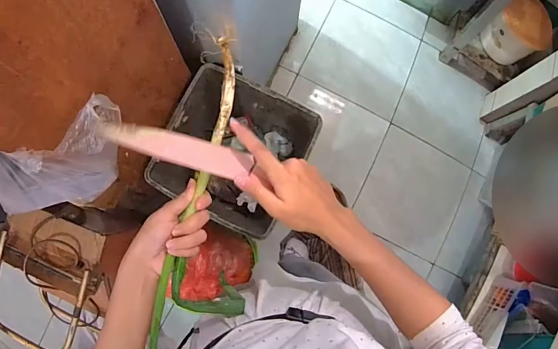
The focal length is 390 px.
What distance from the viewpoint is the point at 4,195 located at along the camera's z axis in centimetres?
42.9

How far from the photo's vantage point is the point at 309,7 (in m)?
1.453

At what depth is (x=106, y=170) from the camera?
0.505m

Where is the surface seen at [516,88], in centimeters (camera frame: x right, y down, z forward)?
(91.3, -29.5, 123.0)

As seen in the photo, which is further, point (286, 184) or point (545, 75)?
point (545, 75)

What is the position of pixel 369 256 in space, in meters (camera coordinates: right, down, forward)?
(0.097, 0.087, 0.397)

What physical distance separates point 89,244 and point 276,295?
46.5cm

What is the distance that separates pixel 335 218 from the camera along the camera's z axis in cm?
40.5

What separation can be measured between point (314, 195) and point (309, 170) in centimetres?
3.0

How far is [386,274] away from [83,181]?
41.3 centimetres

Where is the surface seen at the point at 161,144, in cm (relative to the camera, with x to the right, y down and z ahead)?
(-12.0, -3.0, 38.3)

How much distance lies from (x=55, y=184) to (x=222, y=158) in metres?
0.254

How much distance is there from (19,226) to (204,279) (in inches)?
17.96

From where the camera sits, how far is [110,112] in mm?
499

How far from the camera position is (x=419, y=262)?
4.408 feet

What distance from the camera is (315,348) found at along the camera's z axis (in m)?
0.325

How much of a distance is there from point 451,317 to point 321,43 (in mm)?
1244

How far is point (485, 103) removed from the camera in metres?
1.431

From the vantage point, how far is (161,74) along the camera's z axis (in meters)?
0.718
